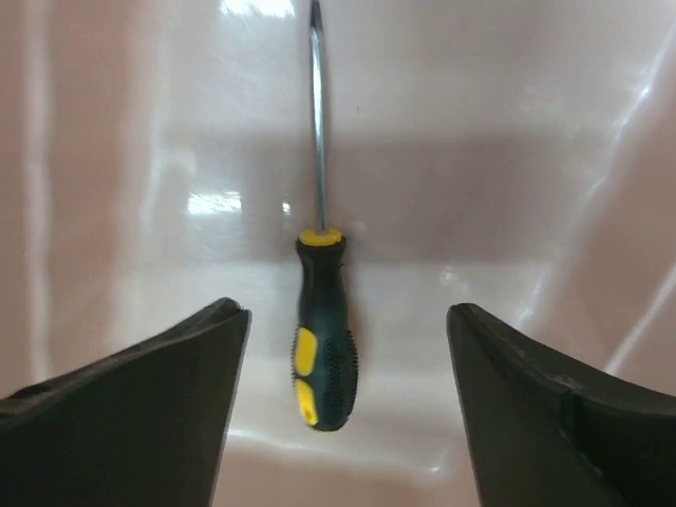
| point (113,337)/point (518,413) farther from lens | point (113,337) |
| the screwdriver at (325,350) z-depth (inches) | 6 |
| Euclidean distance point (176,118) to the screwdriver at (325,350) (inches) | 4 |
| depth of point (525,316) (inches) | 7 |
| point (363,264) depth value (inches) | 7 |
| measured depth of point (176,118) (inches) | 6 |
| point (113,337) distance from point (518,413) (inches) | 6 |
